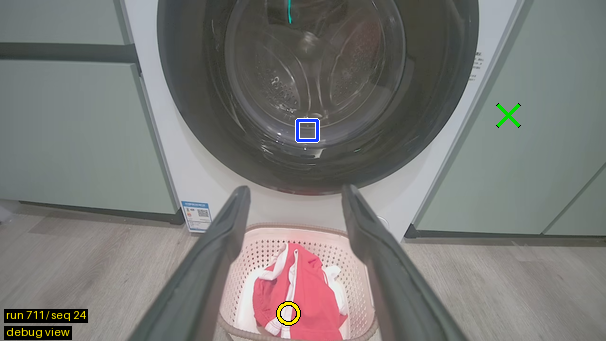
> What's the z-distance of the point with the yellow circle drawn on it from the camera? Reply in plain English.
41.0 centimeters or so.
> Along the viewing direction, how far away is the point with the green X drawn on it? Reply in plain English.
About 46.2 centimeters.
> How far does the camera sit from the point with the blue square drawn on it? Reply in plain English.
The point with the blue square drawn on it sits about 50.6 centimeters away.
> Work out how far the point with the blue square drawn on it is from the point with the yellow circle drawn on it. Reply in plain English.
That's roughly 36.2 centimeters.
